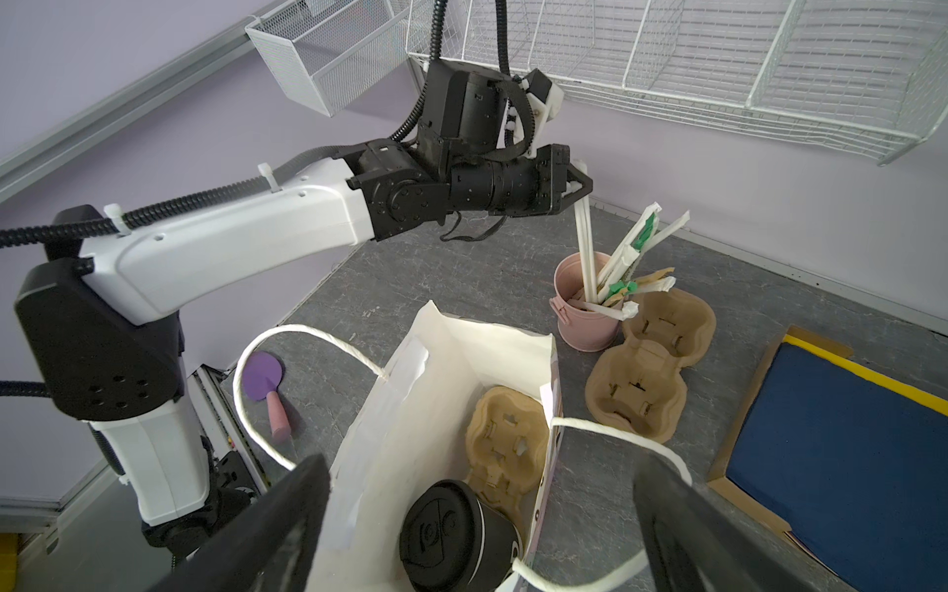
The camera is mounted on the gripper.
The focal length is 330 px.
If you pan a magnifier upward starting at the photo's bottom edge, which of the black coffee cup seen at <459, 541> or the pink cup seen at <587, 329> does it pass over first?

the black coffee cup

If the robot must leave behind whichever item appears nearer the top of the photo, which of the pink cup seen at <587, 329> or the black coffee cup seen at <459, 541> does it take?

the black coffee cup

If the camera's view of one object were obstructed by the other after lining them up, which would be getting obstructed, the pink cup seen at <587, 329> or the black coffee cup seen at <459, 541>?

the pink cup

